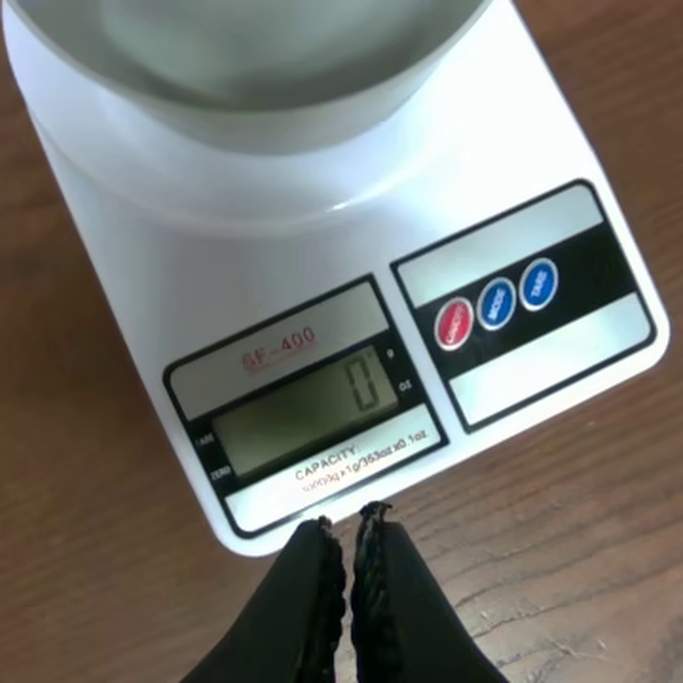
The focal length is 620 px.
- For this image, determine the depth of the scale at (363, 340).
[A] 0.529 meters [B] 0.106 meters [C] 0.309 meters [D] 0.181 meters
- [D] 0.181 meters
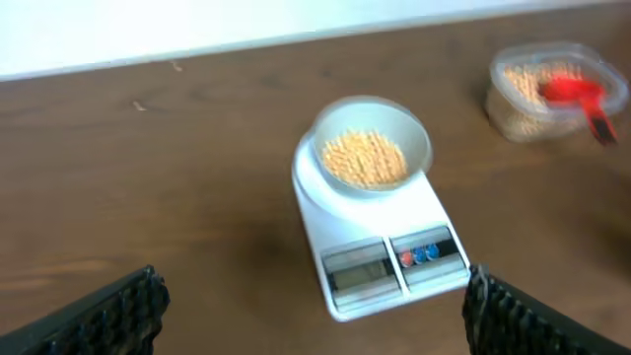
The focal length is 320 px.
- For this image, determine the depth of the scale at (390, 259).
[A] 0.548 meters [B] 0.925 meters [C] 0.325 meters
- [C] 0.325 meters
